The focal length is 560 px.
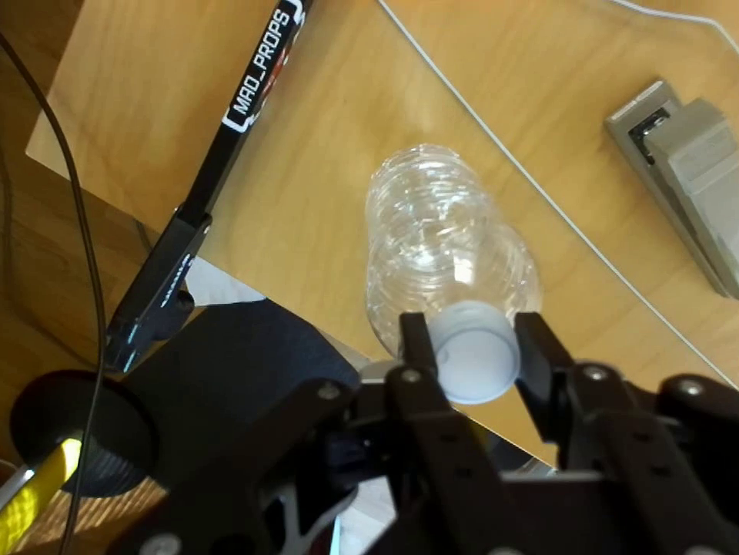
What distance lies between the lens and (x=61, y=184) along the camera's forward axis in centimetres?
119.4

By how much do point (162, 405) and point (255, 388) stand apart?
0.782 ft

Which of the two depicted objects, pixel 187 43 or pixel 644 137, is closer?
pixel 644 137

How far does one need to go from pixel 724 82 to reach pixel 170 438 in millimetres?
1398

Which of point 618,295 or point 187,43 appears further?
point 618,295

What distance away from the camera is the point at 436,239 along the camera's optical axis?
0.22 m

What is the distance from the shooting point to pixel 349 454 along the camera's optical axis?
0.12 m

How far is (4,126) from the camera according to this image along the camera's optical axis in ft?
3.79

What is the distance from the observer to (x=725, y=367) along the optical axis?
15.19 inches

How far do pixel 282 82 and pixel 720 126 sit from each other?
23.0cm

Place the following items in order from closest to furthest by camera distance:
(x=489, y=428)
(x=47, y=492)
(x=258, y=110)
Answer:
1. (x=258, y=110)
2. (x=489, y=428)
3. (x=47, y=492)

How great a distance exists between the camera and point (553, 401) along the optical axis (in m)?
0.14

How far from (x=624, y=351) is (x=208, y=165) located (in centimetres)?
29.7

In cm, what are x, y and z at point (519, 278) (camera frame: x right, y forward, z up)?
(5.5, 20.6, 0.0)

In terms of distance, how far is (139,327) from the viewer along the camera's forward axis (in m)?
0.34

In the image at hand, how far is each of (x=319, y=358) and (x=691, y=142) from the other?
109.7cm

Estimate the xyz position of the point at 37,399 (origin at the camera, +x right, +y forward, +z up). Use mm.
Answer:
(-799, 1360, -294)

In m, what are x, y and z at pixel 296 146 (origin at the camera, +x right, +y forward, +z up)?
(-0.044, 0.345, 0.080)

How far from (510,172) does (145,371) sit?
1.21m

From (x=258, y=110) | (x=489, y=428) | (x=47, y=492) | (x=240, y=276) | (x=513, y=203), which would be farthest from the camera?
(x=47, y=492)

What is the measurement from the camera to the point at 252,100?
31.4 centimetres

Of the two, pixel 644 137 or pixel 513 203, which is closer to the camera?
pixel 644 137

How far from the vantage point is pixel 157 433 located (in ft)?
4.62
